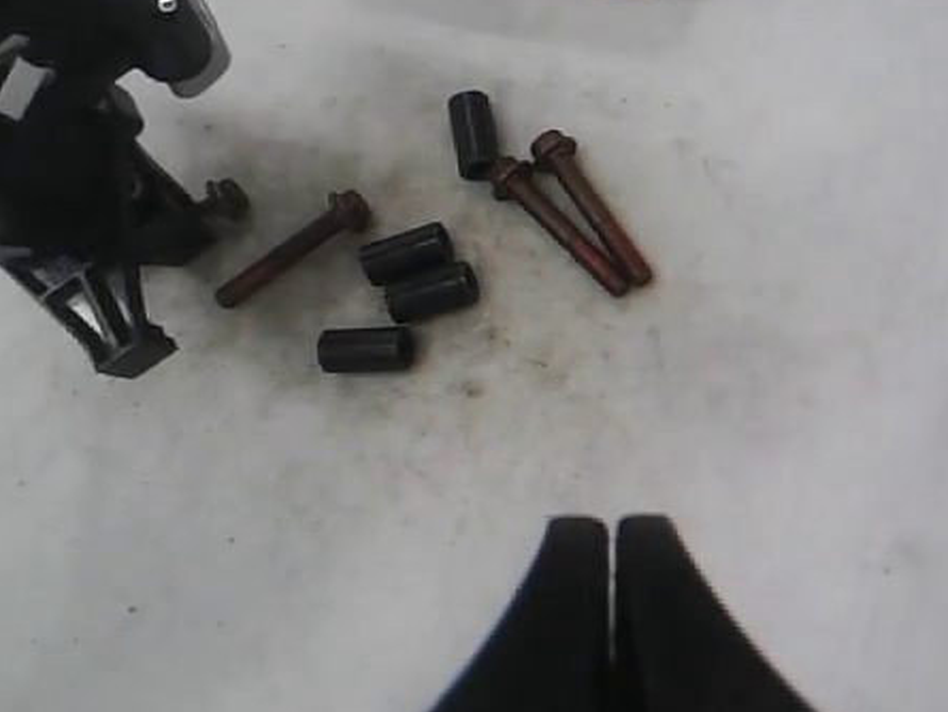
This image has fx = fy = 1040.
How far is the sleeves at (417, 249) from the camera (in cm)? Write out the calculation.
Real size ~ 3.8 cm
Edges: (363, 270), (450, 237)
Size in the image = sqrt((450 - 363)**2 + (270 - 237)**2) = 93 px
Distance = focal length * real size / size in the image = 1040 * 3.8 / 93 = 42.5 cm
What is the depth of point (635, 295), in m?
0.409
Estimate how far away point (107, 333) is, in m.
0.361
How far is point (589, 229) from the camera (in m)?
0.421
